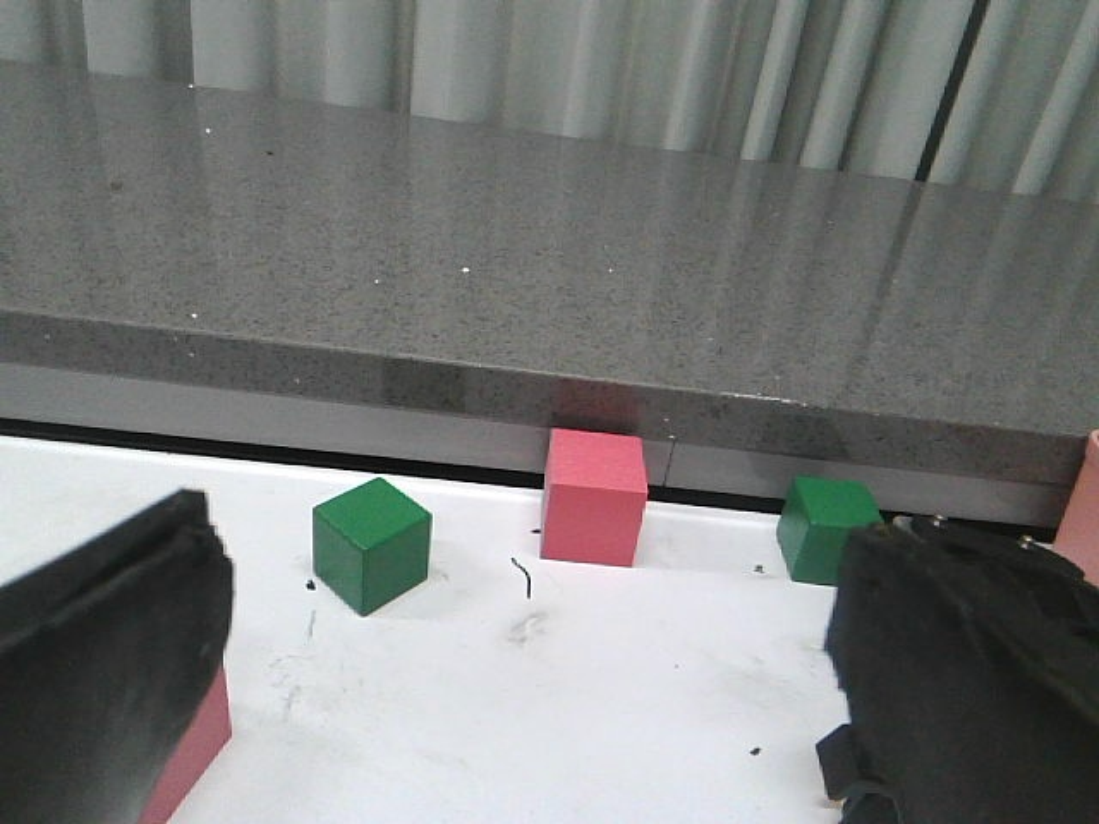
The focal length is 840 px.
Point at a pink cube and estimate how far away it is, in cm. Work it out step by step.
Location: (596, 481)
Endpoints: (588, 562), (601, 433)
Size in the image = √((601 - 588)² + (562 - 433)²) = 130 px
True size ≈ 8.2 cm
Depth = focal length · true size / size in the image = 840 · 8.2 / 130 = 53.0 cm
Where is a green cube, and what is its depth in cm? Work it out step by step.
Location: (371, 533)
Endpoints: (318, 574), (425, 510)
Size in the image = √((425 - 318)² + (574 - 510)²) = 125 px
True size ≈ 7.2 cm
Depth = focal length · true size / size in the image = 840 · 7.2 / 125 = 48.4 cm
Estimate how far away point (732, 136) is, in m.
1.136
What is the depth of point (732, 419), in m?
0.556
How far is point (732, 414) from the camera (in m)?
0.554
